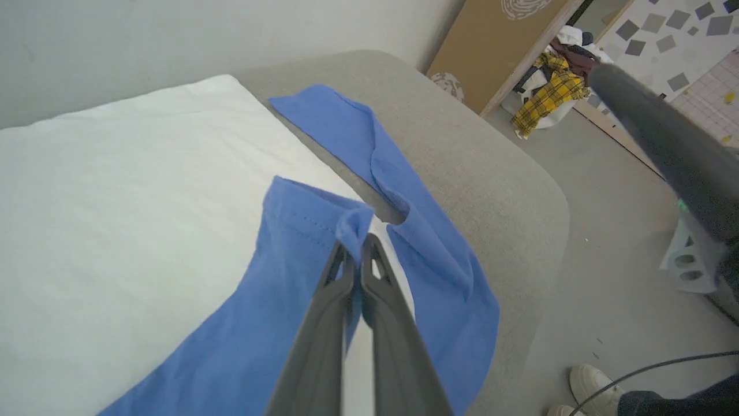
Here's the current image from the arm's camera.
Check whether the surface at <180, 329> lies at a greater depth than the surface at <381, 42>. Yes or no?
No

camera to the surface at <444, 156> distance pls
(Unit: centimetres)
40.3 cm

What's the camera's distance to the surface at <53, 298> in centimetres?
15.7 cm

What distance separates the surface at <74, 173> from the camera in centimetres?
20.7 cm

